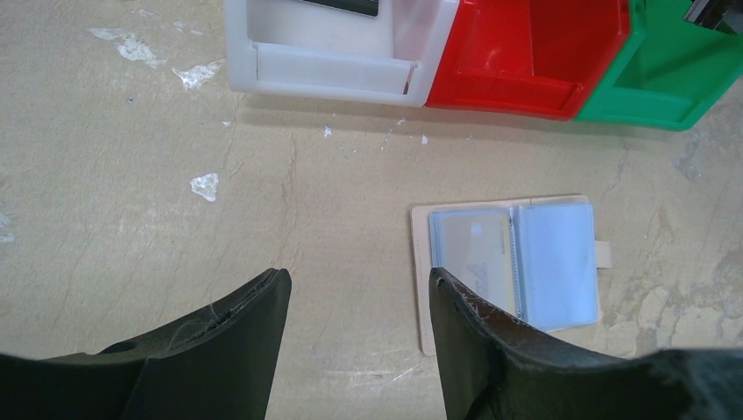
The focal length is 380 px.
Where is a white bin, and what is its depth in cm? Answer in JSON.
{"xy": [310, 50], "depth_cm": 20.8}
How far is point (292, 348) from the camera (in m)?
0.24
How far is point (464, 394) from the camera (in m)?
0.09
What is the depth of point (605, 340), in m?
0.31
